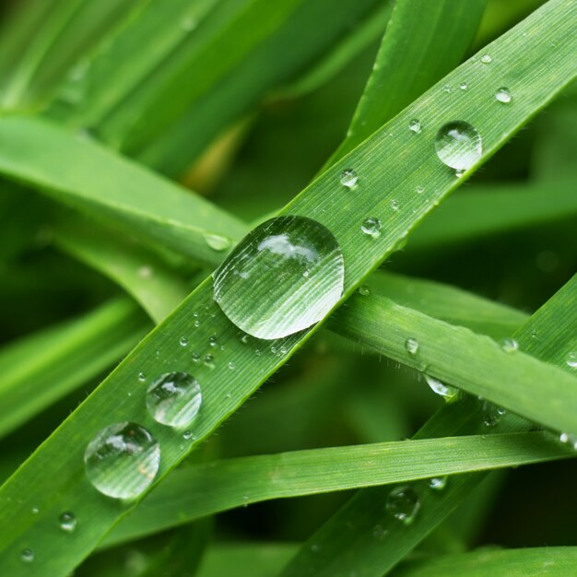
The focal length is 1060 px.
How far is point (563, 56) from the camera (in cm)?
4.6
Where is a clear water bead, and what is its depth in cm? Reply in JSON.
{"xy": [280, 277], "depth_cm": 4.7}
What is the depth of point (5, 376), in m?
0.06
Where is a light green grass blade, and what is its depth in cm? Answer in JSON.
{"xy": [325, 473], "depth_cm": 4.6}
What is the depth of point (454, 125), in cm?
4.6
